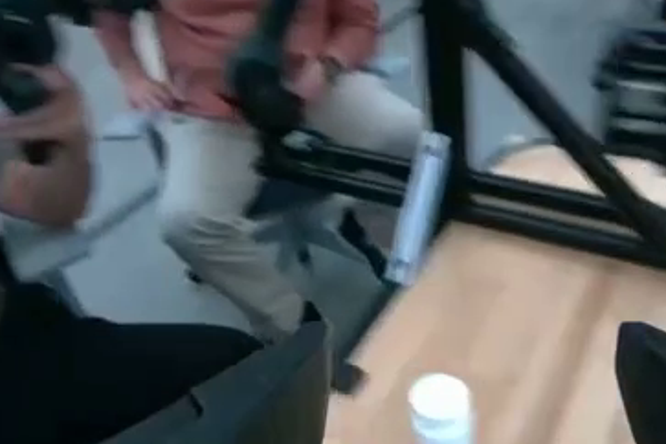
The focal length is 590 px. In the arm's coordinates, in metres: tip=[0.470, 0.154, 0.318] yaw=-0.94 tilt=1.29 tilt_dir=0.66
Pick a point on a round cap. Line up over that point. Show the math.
Round cap: pixel (441, 399)
Spot straight below the gripper: below the picture
Gap right in the picture ≈ -0.018 m
Gap up in the picture ≈ 0.178 m
Picture right, in the arm's axes = (cos(yaw), sin(yaw)) = (cos(-0.94), sin(-0.94)) = (0.590, -0.808)
Picture up, in the arm's axes = (-sin(yaw), cos(yaw)) = (0.808, 0.590)
Move = gap right × picture right + gap up × picture up = -0.018 × (0.590, -0.808) + 0.178 × (0.808, 0.590) = (0.133, 0.120) m
New position = tip + move = (0.470, 0.154) + (0.133, 0.120) = (0.603, 0.274) m
Distance to move = √(0.133² + 0.120²) = 0.179 m
Lined up to begin with (within 0.02 m)? 0.179 ≥ 0.02, so no
